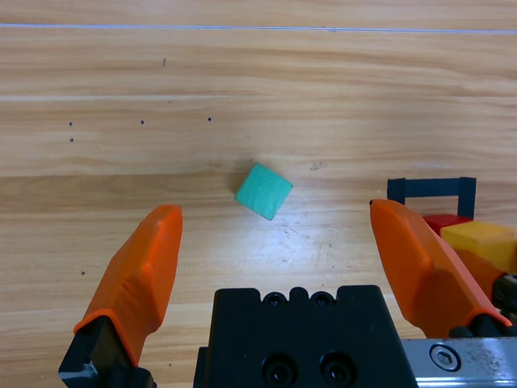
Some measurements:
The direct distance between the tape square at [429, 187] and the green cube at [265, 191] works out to 7.4 inches.
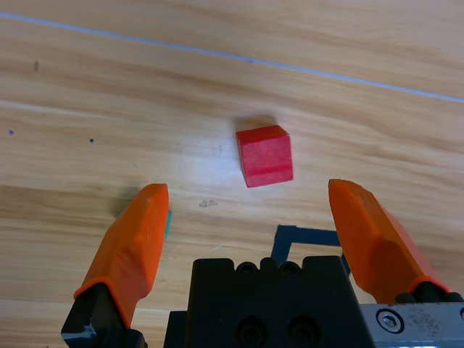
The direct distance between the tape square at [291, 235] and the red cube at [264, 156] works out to 4.6 inches.
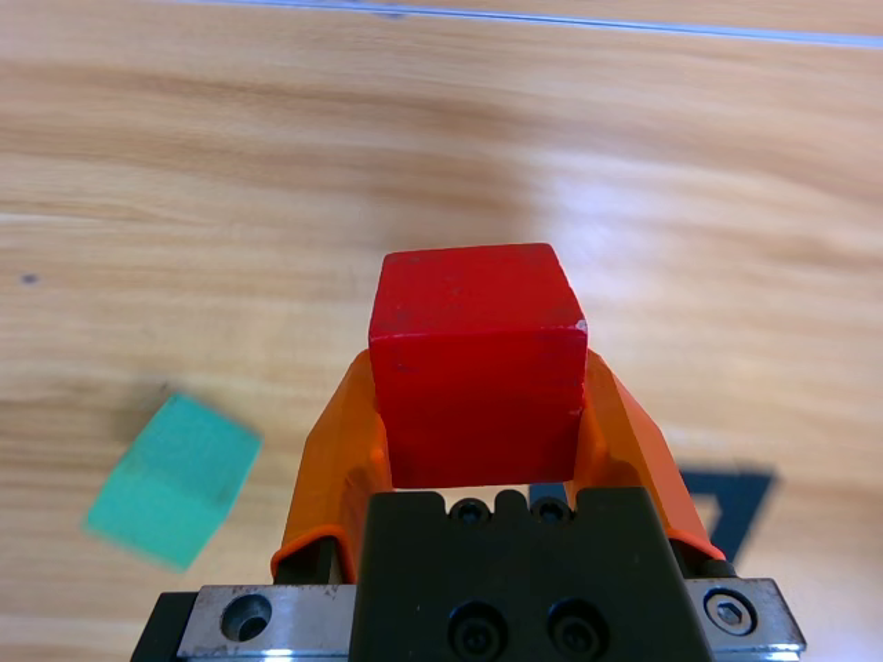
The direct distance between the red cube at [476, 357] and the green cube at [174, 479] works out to 5.2 inches.
